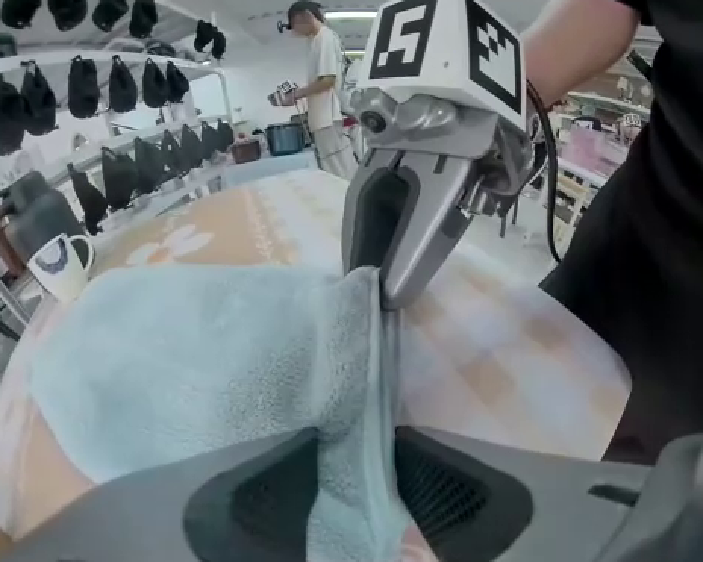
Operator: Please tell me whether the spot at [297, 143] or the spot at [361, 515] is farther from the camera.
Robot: spot at [297, 143]
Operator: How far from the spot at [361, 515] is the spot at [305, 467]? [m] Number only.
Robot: 0.034
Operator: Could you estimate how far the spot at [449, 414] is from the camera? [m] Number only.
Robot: 0.110
